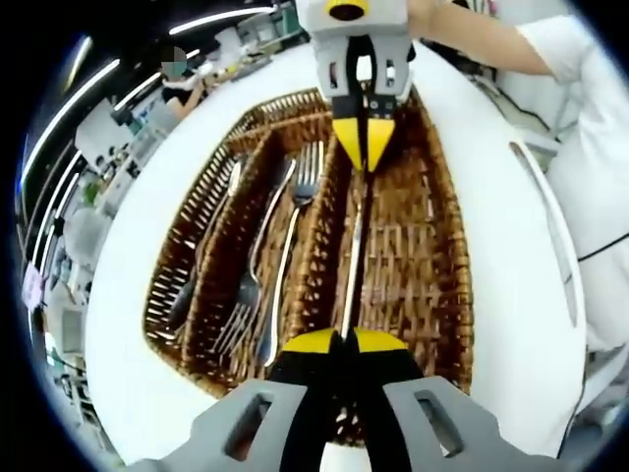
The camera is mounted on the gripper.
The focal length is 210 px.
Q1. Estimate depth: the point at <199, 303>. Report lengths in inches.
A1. 4.8in

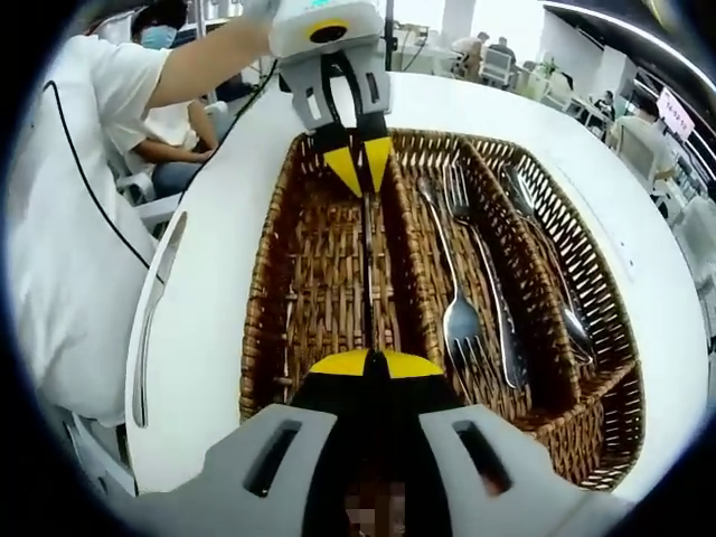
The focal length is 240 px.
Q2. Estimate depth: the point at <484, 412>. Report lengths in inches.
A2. 2.3in

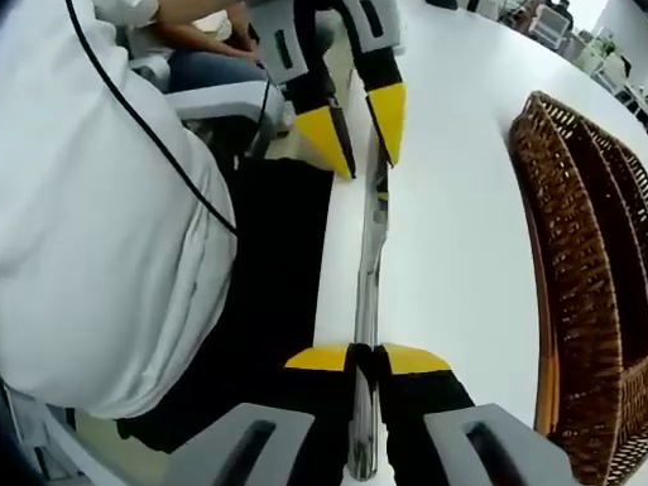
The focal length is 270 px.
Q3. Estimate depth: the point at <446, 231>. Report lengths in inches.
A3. 6.0in

